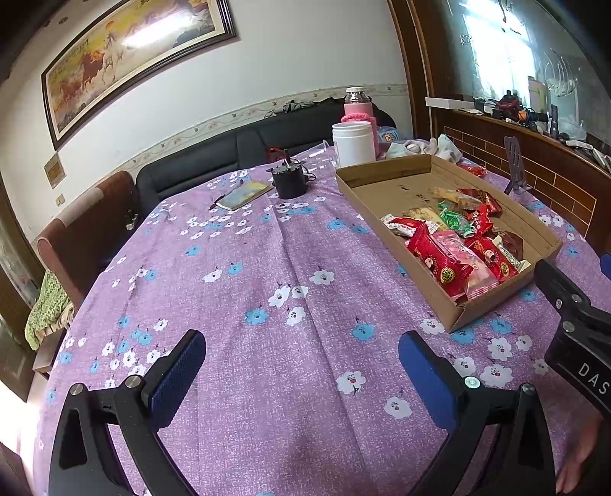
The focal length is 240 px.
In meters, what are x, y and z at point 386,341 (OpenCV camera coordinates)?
(0.068, 0.063, 0.174)

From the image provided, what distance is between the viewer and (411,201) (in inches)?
12.42

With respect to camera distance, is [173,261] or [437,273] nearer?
[437,273]

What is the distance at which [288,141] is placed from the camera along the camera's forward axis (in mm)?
1332

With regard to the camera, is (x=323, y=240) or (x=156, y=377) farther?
(x=323, y=240)

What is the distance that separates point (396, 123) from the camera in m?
1.52

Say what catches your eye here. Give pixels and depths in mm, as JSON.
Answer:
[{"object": "desk", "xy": [244, 305], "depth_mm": 240}]

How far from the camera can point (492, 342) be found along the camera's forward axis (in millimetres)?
140

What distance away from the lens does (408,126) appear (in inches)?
60.37

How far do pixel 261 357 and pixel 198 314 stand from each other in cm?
10.2

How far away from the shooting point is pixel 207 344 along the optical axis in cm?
20.9

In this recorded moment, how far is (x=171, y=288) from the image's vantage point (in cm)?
29.3

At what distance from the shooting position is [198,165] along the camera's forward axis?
1.32m

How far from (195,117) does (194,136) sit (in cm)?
15.0

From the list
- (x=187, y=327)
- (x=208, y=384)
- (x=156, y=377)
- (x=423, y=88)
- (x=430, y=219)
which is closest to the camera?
(x=156, y=377)

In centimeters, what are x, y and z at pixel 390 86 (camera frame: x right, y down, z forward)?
(68.9, -136.9, 133.8)

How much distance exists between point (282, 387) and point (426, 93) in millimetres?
1811

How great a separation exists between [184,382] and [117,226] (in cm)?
167.3
